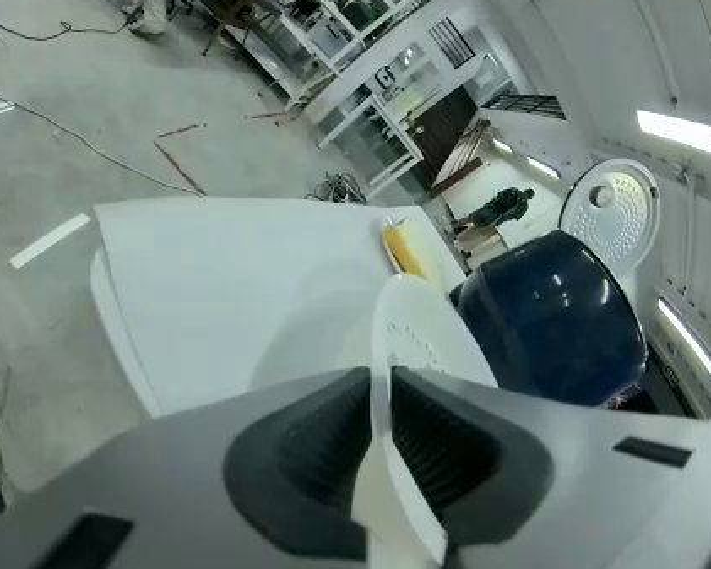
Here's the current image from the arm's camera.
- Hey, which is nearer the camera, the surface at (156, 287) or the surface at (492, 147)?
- The surface at (156, 287).
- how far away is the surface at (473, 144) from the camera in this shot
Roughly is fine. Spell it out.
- Four hundred sixty-three centimetres.
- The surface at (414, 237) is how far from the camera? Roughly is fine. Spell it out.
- Thirty-two centimetres.
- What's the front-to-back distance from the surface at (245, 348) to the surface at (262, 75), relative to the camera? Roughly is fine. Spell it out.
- One hundred ninety-four centimetres.
